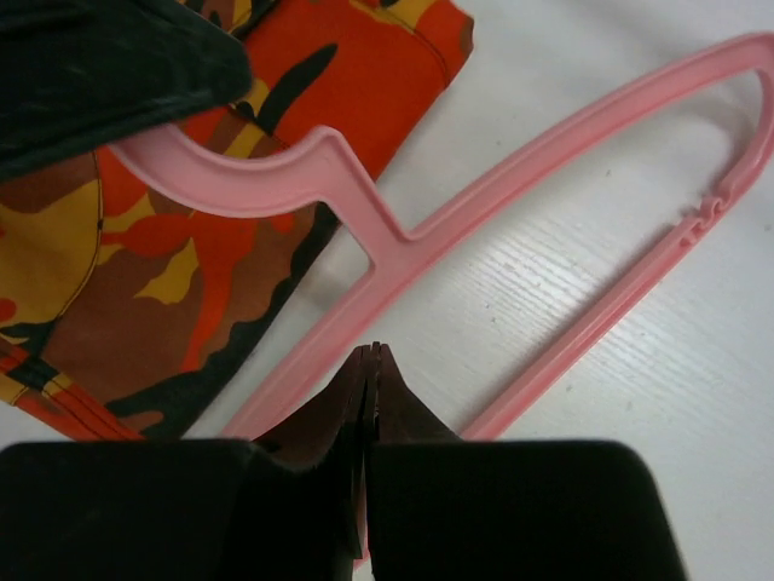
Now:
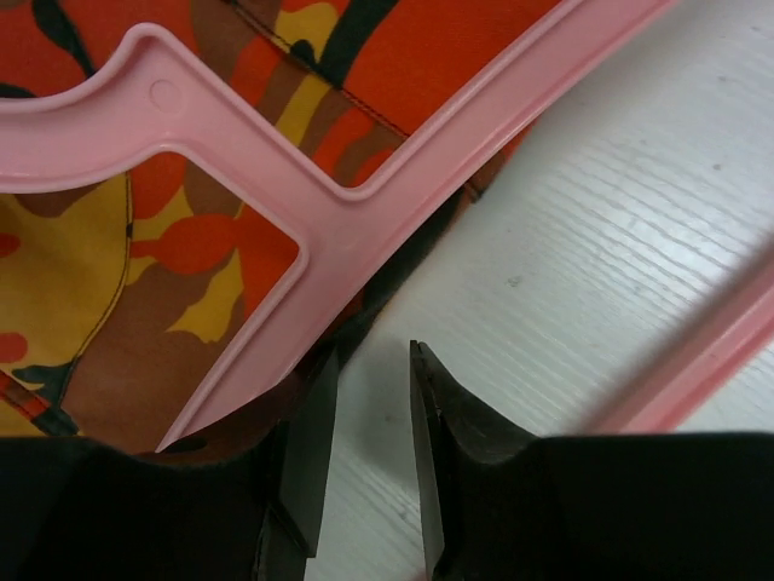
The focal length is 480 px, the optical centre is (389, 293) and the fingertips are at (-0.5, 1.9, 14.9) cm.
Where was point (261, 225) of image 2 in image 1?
[211, 222]
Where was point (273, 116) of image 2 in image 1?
[221, 148]
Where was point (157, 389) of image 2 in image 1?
[126, 338]
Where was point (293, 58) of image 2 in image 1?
[238, 112]
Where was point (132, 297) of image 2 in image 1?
[102, 273]
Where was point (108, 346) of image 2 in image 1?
[83, 309]
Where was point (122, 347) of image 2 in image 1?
[96, 309]
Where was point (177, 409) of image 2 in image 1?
[147, 354]
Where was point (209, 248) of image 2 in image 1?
[168, 238]
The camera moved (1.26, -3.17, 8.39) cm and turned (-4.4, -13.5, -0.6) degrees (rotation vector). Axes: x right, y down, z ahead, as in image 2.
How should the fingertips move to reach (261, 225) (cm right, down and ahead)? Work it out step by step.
In image 1: (211, 222)
Lens distortion: small
Without the rotation = (211, 222) rotated by (4.4, 13.5, 0.6) degrees = (331, 188)
Disparity in x = 331 - 261 = 70 px
Pixels from centre = 331 - 389 = -58 px
Depth = (focal length * move right - pixels from centre * move ahead) / disparity = (480 * 1.26 - (-58) * 8.39) / 70 = (604.8 - (-486.62)) / 70 = 1091.42 / 70 = 15.6 cm
Right of the camera = (x - centre x) * depth / focal length = (261 - 389) * 15.6 / 480 = -4.2 cm
Down from the camera = (y - centre y) * depth / focal length = (225 - 293) * 15.6 / 480 = -2.2 cm
From the fingertips = (right, down, depth) - fingertips = (-4.2, -2.2, 15.6) - (-0.5, 1.9, 14.9) = (-3.7, -4.1, 0.7) cm
Would the fingertips close on that exact spot? no
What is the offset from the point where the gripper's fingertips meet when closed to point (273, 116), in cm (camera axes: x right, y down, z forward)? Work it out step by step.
In image 1: (221, 148)
Lens distortion: small
Without the rotation = (221, 148) rotated by (4.4, 13.5, 0.6) degrees = (339, 114)
Disparity in x = 339 - 273 = 66 px
Pixels from centre = 339 - 389 = -50 px
Depth = (focal length * move right - pixels from centre * move ahead) / disparity = (480 * 1.26 - (-50) * 8.39) / 66 = (604.8 - (-419.5)) / 66 = 1024.3 / 66 = 15.5 cm
Right of the camera = (x - centre x) * depth / focal length = (273 - 389) * 15.5 / 480 = -3.7 cm
Down from the camera = (y - centre y) * depth / focal length = (116 - 293) * 15.5 / 480 = -5.7 cm
From the fingertips = (right, down, depth) - fingertips = (-3.7, -5.7, 15.5) - (-0.5, 1.9, 14.9) = (-3.2, -7.6, 0.6) cm
Would the fingertips close on that exact spot? no
